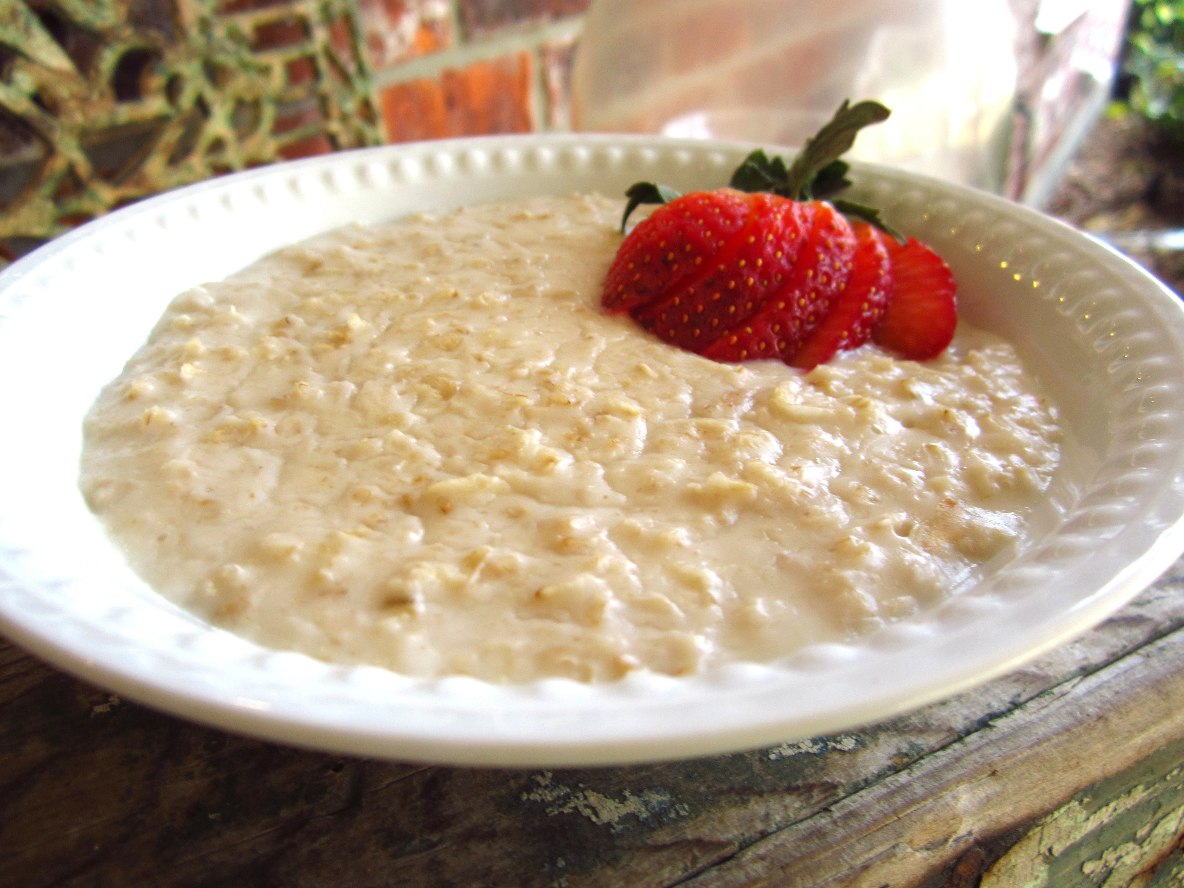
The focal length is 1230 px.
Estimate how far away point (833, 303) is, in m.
0.195
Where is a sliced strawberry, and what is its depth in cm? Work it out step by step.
Pixel: (733, 277)
Edges: (662, 339), (811, 206)
Span in the image = √((811 − 662)² + (339 − 206)²) = 200 px
Real span ≈ 3.0 cm
Depth = focal length × real span ÷ span in the image = 1230 × 3.0 ÷ 200 = 18.4 cm
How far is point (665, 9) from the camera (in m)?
0.304
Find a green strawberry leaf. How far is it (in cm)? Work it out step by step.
Pixel: (831, 144)
Edges: (785, 192), (878, 102)
Span in the image = √((878 − 785)² + (192 − 102)²) = 129 px
Real span ≈ 2.1 cm
Depth = focal length × real span ÷ span in the image = 1230 × 2.1 ÷ 129 = 20.0 cm
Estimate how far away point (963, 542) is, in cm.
15.5
